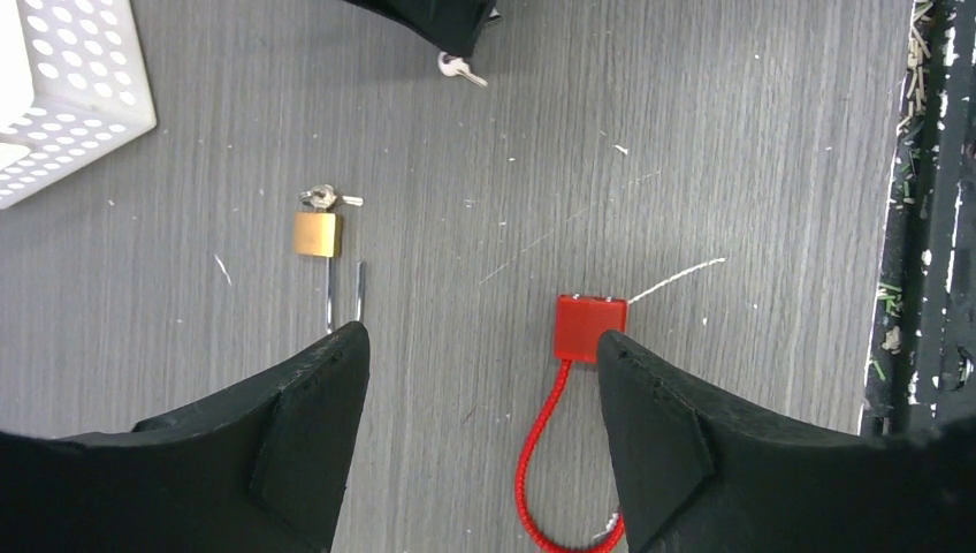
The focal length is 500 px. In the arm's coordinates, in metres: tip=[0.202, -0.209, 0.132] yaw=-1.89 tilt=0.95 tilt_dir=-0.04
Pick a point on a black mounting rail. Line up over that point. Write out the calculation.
Black mounting rail: at (932, 230)
Going straight down, the gripper lands at: (556, 321)
Offset right in the picture ≈ 0.157 m
Offset up in the picture ≈ 0.040 m
Picture right, in the arm's axes = (cos(yaw), sin(yaw)) = (cos(-1.89), sin(-1.89)) = (-0.314, -0.949)
Picture up, in the arm's axes = (-sin(yaw), cos(yaw)) = (0.949, -0.314)
Move = offset right × picture right + offset up × picture up = 0.157 × (-0.314, -0.949) + 0.040 × (0.949, -0.314) = (-0.011, -0.162) m
Goal = tip + move = (0.202, -0.209) + (-0.011, -0.162) = (0.191, -0.371) m
Distance to move = √((-0.011)² + (-0.162)²) = 0.162 m
Lined up already (within 0.02 m)? 0.162 ≥ 0.02, so no
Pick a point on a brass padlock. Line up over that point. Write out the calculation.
Brass padlock: at (315, 234)
Going straight down, the gripper lands at: (556, 321)
Offset right in the picture ≈ -0.146 m
Offset up in the picture ≈ 0.049 m
Picture right, in the arm's axes = (cos(yaw), sin(yaw)) = (cos(-1.89), sin(-1.89)) = (-0.314, -0.949)
Picture up, in the arm's axes = (-sin(yaw), cos(yaw)) = (0.949, -0.314)
Move = offset right × picture right + offset up × picture up = -0.146 × (-0.314, -0.949) + 0.049 × (0.949, -0.314) = (0.092, 0.123) m
Goal = tip + move = (0.202, -0.209) + (0.092, 0.123) = (0.294, -0.086) m
Distance to move = √(0.092² + 0.123²) = 0.154 m
Lined up already (within 0.02 m)? 0.154 ≥ 0.02, so no
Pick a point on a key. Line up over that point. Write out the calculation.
Key: at (325, 199)
Going straight down, the gripper lands at: (556, 321)
Offset right in the picture ≈ -0.143 m
Offset up in the picture ≈ 0.071 m
Picture right, in the arm's axes = (cos(yaw), sin(yaw)) = (cos(-1.89), sin(-1.89)) = (-0.314, -0.949)
Picture up, in the arm's axes = (-sin(yaw), cos(yaw)) = (0.949, -0.314)
Move = offset right × picture right + offset up × picture up = -0.143 × (-0.314, -0.949) + 0.071 × (0.949, -0.314) = (0.112, 0.113) m
Goal = tip + move = (0.202, -0.209) + (0.112, 0.113) = (0.314, -0.096) m
Distance to move = √(0.112² + 0.113²) = 0.159 m
Lined up already (within 0.02 m)? 0.159 ≥ 0.02, so no
